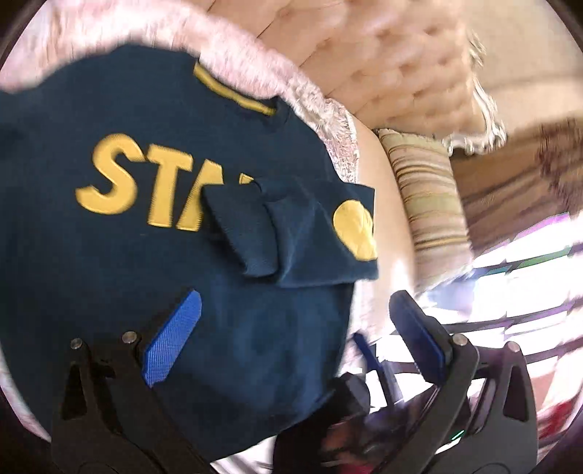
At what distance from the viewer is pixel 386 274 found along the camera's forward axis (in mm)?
423

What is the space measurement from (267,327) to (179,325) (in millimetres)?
97

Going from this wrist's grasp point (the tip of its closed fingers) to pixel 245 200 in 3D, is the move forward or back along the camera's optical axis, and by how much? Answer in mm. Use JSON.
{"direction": "forward", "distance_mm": 36}

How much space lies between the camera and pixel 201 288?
13.3 centimetres

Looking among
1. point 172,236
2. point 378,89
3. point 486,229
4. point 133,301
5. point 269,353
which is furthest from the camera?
point 486,229

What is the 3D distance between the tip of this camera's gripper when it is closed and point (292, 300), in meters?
0.066

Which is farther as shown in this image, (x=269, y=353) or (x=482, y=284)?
(x=482, y=284)

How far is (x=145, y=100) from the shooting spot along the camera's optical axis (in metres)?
0.124

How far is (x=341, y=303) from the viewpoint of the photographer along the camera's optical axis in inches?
9.46

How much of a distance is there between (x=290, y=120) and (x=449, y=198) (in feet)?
2.027

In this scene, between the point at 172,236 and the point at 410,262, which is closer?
the point at 172,236

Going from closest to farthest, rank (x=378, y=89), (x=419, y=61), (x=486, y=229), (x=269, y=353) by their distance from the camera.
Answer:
(x=269, y=353) < (x=419, y=61) < (x=378, y=89) < (x=486, y=229)

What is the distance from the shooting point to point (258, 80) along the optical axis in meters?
0.247

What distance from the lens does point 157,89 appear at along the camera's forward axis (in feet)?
0.433

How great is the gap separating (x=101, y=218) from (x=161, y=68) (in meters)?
0.143

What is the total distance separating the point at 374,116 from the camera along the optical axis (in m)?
0.637

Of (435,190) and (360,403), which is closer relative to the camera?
(360,403)

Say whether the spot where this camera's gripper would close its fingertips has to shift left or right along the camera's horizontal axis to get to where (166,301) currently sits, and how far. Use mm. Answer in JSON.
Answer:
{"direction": "left", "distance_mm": 75}

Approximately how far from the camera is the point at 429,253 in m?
0.562

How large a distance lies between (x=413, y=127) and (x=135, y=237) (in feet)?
2.892

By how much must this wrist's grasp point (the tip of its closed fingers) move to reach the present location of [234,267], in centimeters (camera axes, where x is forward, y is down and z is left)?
(2.6, -0.8, 4.2)

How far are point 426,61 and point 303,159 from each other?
539 mm

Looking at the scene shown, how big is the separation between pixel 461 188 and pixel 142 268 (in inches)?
43.95

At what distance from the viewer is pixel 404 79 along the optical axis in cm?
47.8

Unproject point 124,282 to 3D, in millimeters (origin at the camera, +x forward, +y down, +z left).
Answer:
(97, 29, 94)

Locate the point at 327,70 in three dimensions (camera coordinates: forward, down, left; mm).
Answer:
(460, -402, -85)

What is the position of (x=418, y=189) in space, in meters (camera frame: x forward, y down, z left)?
(0.599, -0.123, -0.381)
